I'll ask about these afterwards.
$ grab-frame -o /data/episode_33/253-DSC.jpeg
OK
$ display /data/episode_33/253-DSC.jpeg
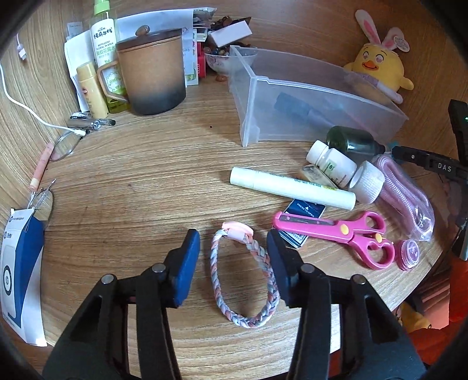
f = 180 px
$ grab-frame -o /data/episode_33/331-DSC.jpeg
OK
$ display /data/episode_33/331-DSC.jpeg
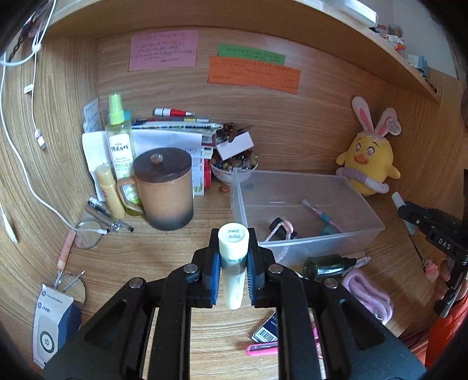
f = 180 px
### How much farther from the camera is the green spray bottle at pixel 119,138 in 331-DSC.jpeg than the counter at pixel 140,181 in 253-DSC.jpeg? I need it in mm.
54

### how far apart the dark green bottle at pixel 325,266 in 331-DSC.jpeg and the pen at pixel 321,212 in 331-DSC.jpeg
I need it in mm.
147

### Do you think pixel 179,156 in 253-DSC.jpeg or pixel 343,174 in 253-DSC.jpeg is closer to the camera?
pixel 343,174 in 253-DSC.jpeg

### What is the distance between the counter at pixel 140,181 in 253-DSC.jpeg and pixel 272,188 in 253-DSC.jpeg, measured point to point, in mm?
119

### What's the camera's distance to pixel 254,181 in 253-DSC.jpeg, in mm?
142

